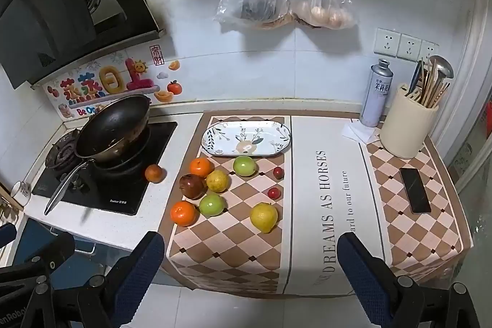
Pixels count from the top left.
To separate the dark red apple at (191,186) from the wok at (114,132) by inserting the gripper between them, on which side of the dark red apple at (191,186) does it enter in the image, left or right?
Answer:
Left
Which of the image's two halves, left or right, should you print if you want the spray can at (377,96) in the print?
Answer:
Right
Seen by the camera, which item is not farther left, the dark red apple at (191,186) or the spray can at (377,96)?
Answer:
The spray can
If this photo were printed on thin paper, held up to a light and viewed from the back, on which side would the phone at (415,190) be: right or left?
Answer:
Left
